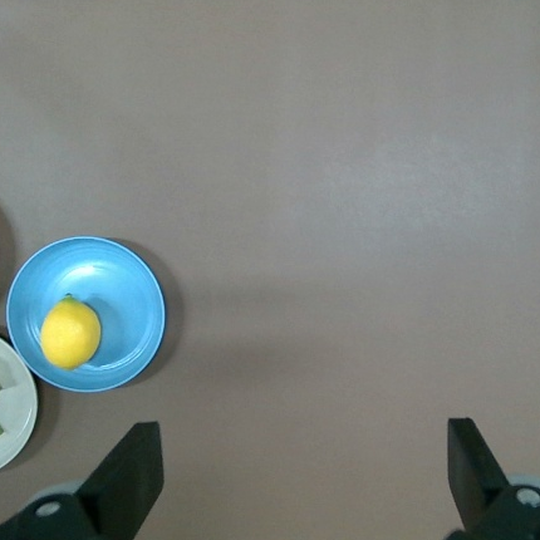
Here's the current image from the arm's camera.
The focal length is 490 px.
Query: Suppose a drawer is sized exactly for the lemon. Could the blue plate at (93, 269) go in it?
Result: No.
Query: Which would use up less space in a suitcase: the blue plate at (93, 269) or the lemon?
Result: The lemon.
